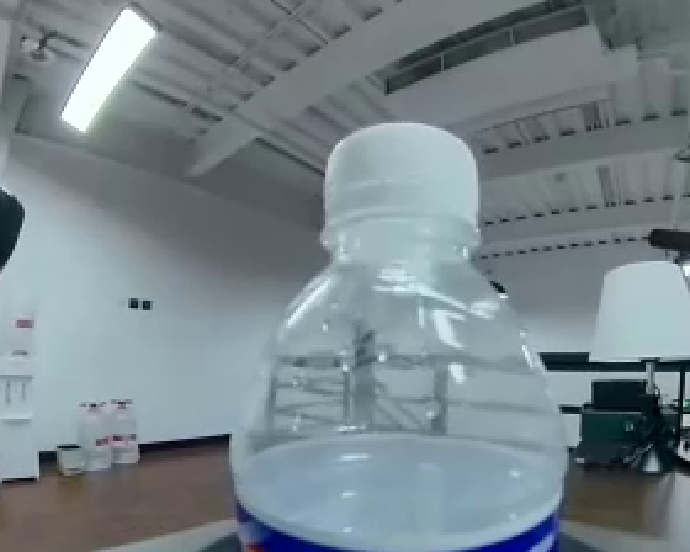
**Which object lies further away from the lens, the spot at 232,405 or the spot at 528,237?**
the spot at 528,237

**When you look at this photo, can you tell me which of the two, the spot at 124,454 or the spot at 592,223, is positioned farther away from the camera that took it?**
the spot at 592,223

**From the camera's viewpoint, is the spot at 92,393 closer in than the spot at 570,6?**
no

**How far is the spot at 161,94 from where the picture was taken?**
9.5 feet

